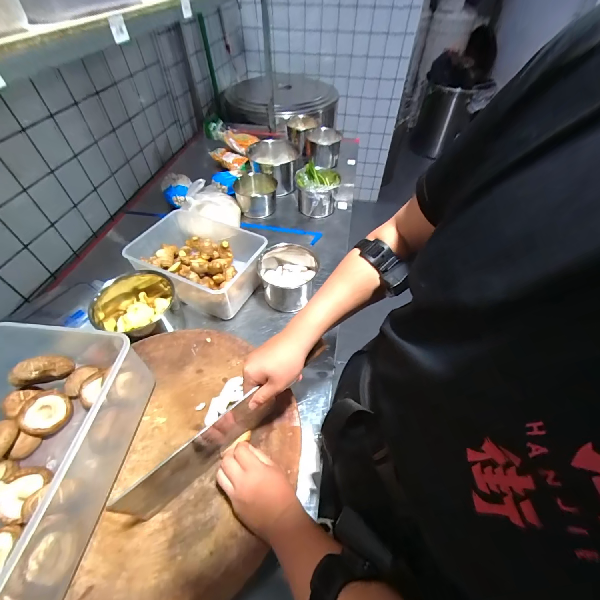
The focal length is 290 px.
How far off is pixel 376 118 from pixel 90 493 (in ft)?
7.522

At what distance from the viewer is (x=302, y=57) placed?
177.2 centimetres

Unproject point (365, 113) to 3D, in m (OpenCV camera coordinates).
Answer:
(0.440, -1.248, 1.923)

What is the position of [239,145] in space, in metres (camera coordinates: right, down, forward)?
(-0.240, -0.613, 1.137)

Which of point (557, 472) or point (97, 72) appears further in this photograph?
point (97, 72)

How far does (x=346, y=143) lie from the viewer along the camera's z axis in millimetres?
1334

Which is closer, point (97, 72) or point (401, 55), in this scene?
point (97, 72)

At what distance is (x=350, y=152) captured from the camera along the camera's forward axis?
1352 millimetres

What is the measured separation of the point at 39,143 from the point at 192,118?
84.1 centimetres

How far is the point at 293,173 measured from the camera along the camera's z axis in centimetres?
102.8

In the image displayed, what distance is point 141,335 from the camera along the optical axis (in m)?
0.601

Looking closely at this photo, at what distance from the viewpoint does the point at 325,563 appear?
11.34 inches

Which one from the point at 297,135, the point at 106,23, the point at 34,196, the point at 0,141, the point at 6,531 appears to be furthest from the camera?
the point at 297,135

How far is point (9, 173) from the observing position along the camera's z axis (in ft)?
2.279

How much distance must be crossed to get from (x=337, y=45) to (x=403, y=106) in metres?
0.723

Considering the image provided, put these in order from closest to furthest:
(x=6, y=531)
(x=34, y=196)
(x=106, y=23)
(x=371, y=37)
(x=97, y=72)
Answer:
1. (x=6, y=531)
2. (x=106, y=23)
3. (x=34, y=196)
4. (x=97, y=72)
5. (x=371, y=37)

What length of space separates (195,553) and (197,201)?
0.829m

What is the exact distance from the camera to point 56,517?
0.372 m

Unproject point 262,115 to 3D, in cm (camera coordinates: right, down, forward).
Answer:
(-18.7, -91.2, 142.3)

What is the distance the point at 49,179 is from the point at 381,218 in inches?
99.03

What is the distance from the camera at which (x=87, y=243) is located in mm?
941

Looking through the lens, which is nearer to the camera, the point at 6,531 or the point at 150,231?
the point at 6,531

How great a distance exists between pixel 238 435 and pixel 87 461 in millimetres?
240
